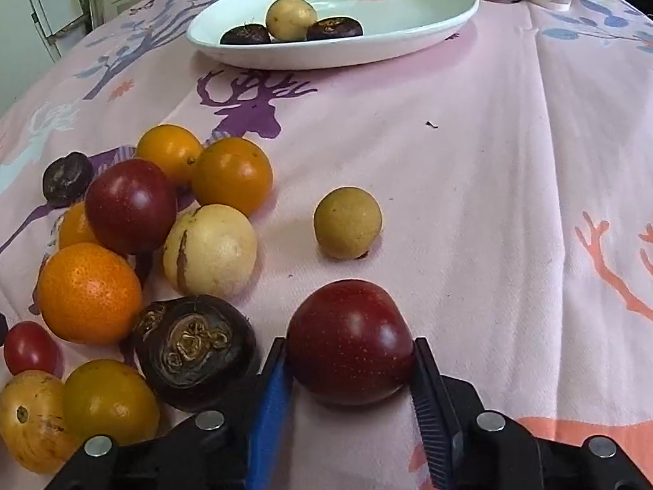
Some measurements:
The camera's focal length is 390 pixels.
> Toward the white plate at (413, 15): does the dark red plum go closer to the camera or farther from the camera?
farther
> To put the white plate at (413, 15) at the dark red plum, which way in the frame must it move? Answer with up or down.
down
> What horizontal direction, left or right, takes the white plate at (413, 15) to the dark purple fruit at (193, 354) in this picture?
left
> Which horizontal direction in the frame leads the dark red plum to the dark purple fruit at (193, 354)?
left
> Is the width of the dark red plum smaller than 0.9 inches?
no
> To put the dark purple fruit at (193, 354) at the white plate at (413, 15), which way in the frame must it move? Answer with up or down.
up
